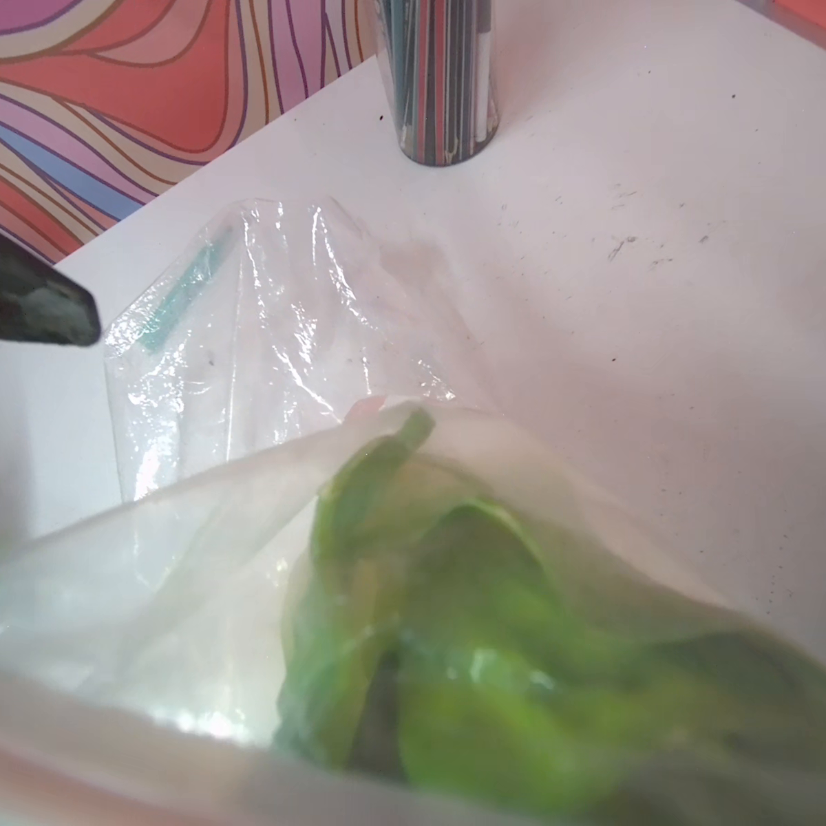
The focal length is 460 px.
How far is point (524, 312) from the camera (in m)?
0.310
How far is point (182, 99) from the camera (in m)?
0.439
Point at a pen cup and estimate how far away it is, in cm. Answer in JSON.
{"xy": [433, 36], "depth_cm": 29.8}
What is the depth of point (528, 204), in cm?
34.2
